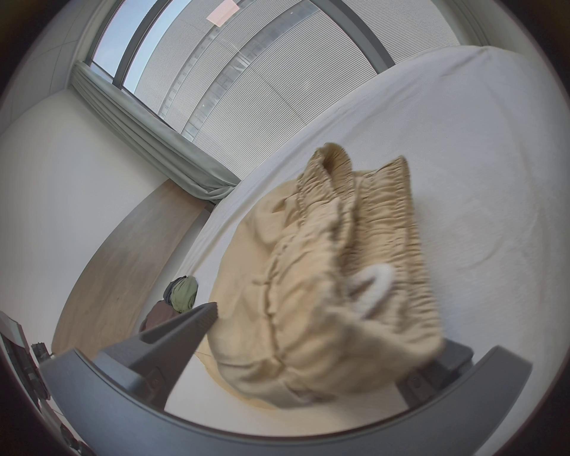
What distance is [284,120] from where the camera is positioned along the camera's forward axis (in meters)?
0.898

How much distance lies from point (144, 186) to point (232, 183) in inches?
27.83

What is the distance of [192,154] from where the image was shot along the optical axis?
961 mm

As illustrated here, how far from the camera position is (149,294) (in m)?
0.635

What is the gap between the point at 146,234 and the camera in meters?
0.763

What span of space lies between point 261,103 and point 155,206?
1004 millimetres

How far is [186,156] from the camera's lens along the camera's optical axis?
0.947 meters

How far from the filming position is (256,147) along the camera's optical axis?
103.7cm

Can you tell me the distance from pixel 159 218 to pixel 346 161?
117.3 centimetres

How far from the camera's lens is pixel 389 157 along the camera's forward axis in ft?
0.481

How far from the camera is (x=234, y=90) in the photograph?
0.779 metres

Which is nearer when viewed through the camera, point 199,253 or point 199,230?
point 199,253

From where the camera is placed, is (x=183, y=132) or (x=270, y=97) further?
(x=183, y=132)

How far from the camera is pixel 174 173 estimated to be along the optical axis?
98.4 cm

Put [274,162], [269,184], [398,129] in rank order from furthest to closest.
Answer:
[274,162] → [269,184] → [398,129]

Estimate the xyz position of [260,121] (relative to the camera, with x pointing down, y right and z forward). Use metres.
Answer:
(-0.726, -0.163, 0.914)

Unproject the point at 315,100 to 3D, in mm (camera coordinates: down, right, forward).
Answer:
(-819, 200, 795)

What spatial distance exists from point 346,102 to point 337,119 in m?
0.240

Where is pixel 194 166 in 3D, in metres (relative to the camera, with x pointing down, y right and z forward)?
(-0.464, -0.672, 1.008)

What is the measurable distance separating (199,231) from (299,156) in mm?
1040

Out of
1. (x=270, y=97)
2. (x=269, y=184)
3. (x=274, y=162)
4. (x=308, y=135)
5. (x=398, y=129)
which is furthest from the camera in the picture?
(x=270, y=97)

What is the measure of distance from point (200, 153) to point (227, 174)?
266mm

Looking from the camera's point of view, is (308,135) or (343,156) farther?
(308,135)
